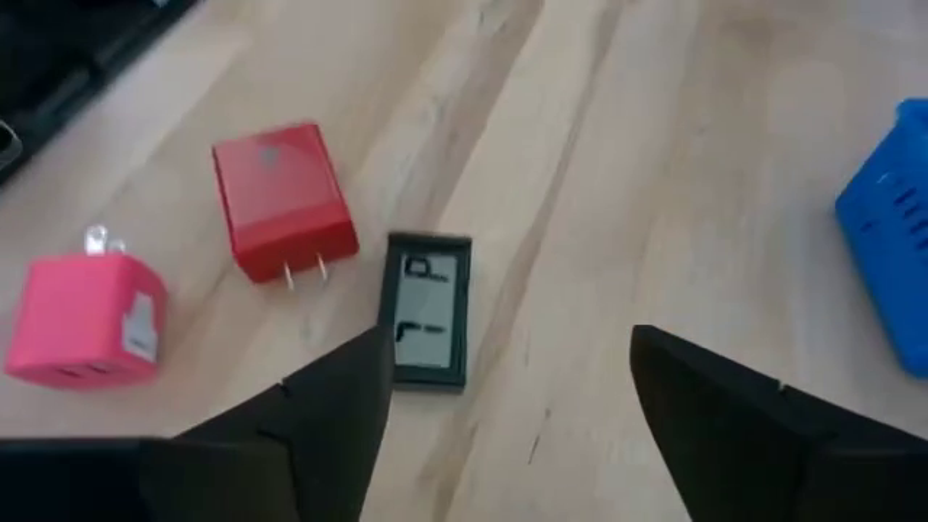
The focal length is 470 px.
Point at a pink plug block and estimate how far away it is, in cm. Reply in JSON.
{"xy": [84, 322], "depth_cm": 14.6}
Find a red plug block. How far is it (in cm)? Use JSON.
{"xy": [283, 199], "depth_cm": 18.0}
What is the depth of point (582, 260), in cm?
20.9
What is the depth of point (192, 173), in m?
0.214
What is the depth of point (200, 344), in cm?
17.8
